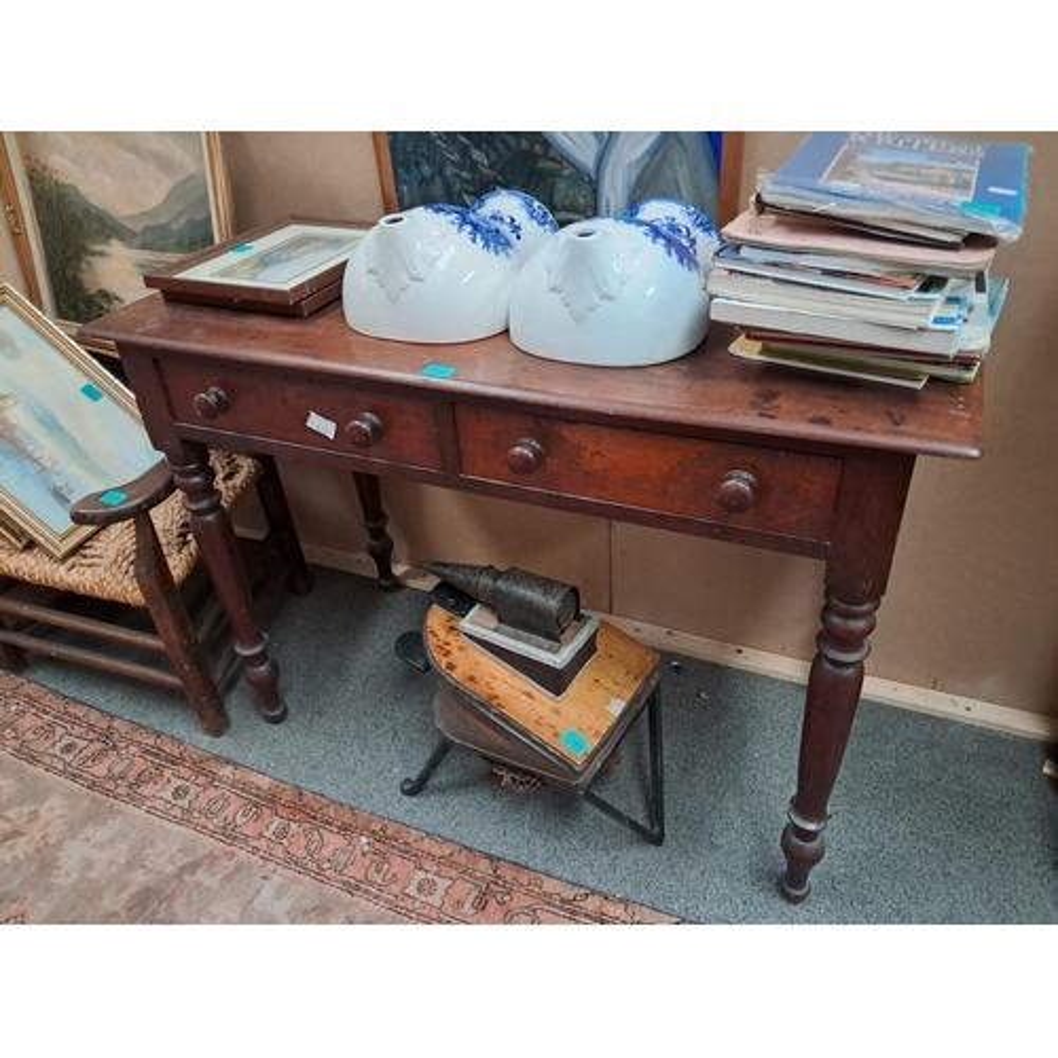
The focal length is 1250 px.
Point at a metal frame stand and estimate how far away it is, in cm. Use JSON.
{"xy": [587, 792], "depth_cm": 184.3}
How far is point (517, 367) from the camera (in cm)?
158.2
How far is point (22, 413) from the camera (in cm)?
218.9
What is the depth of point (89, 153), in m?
2.125
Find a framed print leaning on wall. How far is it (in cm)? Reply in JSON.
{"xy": [563, 170], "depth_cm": 185.1}
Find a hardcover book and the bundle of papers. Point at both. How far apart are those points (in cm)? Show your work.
Hardcover book: pixel (908, 180), depth ≈ 142.7 cm
Bundle of papers: pixel (855, 299), depth ≈ 140.3 cm
Difference across the image ≈ 15.4 cm
Depth difference = 142.7 − 140.3 = 2.4 cm
Distance = √(difference across the image² + depth difference²) = √(15.4² + 2.4²) = 15.6 cm
